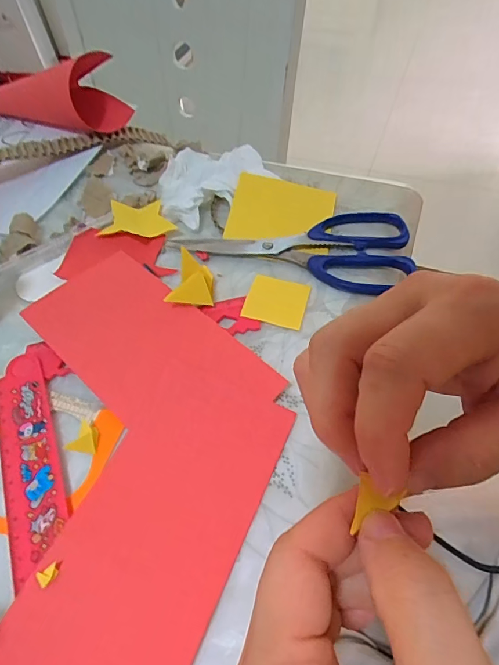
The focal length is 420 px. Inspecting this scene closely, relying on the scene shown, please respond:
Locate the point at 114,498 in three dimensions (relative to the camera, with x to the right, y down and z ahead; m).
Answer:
(-0.072, 0.088, 0.221)

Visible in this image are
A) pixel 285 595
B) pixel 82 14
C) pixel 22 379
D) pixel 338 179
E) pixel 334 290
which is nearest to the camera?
pixel 285 595

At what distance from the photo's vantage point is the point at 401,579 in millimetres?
109

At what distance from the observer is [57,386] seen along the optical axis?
265 millimetres

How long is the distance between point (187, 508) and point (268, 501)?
0.04 metres

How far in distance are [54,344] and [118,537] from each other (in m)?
0.13

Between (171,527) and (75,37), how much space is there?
844 millimetres

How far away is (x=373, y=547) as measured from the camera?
12.3 cm

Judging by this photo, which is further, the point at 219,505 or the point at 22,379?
the point at 22,379

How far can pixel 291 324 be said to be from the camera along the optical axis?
28.5 centimetres

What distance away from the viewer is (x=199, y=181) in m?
0.37

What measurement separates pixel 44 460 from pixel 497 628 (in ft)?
1.08

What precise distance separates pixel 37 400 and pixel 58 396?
0.040 feet

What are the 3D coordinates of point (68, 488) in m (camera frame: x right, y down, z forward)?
(-0.098, 0.084, 0.225)

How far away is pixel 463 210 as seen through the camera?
4.929 ft

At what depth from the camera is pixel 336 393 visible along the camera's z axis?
143mm

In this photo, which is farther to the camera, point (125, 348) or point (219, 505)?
point (125, 348)

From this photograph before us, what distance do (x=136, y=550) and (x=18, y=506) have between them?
0.227 ft

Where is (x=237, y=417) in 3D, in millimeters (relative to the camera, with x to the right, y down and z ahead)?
(-7, 50, 243)

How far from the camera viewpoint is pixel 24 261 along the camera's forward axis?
0.33 m

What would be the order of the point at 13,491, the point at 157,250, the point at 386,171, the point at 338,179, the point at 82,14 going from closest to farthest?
the point at 13,491 < the point at 157,250 < the point at 338,179 < the point at 82,14 < the point at 386,171

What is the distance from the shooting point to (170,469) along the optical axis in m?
0.23

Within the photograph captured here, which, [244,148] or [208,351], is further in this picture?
[244,148]
